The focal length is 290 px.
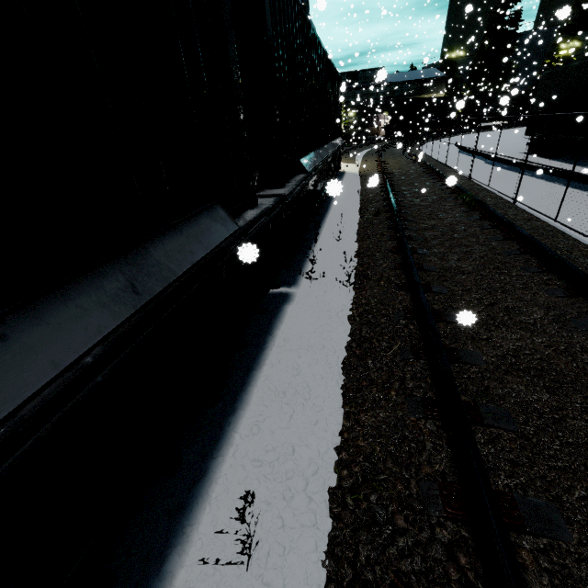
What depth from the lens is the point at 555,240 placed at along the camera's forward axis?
555 cm

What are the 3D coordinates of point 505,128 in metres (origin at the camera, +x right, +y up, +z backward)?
(28.56, 22.37, -39.66)

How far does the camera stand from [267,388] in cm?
282

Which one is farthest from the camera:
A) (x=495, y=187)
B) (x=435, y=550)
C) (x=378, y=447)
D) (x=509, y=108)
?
(x=509, y=108)

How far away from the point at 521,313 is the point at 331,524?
330cm

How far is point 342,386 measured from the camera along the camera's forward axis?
9.62ft

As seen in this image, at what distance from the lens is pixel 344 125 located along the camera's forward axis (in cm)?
4931

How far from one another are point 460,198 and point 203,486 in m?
9.52

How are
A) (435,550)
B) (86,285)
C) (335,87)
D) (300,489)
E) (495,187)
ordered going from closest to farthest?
(86,285), (435,550), (300,489), (495,187), (335,87)

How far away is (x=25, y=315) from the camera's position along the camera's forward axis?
108 cm

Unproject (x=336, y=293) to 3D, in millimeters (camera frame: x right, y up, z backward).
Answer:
(646, 7, -4445)

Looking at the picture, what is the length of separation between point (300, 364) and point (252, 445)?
994mm

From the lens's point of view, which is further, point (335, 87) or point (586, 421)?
point (335, 87)

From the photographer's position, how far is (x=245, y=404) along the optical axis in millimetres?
2676

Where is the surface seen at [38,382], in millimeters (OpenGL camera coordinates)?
(-889, -308, -1021)

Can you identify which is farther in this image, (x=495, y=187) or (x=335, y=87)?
(x=335, y=87)

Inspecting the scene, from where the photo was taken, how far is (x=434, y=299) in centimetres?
403

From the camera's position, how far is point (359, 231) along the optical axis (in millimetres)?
6996

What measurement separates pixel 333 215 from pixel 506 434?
666cm

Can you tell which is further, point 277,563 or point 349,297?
point 349,297

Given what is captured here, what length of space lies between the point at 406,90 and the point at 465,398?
61.0 metres

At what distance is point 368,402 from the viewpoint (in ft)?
8.80

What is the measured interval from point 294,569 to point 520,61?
76.0 m
